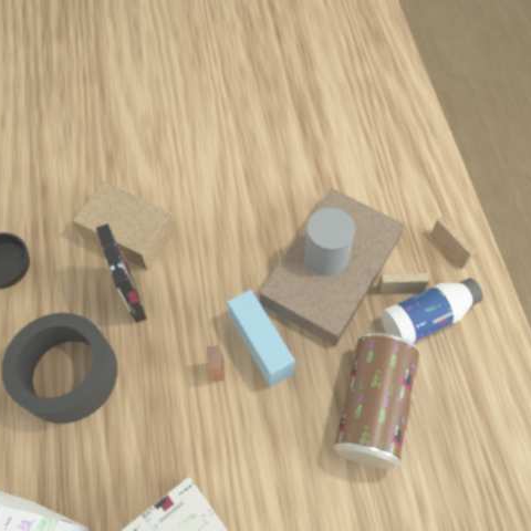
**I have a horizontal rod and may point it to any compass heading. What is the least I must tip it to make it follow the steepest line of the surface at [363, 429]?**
19 degrees.

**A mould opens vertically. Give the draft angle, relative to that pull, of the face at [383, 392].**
89 degrees.

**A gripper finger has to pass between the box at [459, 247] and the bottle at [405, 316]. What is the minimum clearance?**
23 millimeters.

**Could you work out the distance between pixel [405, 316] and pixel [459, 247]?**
118 millimeters.

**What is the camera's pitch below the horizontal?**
63 degrees.

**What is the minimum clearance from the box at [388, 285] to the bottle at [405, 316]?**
5 millimeters.

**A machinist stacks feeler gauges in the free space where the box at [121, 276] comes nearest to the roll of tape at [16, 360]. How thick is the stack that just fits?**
37 millimeters.

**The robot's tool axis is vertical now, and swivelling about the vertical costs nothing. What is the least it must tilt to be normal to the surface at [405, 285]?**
88 degrees.

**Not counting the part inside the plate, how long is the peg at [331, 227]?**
65 millimeters.

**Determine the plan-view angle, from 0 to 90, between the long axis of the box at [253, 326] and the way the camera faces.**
28 degrees.

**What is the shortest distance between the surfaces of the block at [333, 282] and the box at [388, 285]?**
6 millimeters.

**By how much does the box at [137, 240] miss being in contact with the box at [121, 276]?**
8 millimeters.

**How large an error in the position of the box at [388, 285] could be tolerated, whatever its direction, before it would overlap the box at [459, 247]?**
52 millimeters.

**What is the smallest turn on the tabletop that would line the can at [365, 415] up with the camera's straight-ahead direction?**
17 degrees.

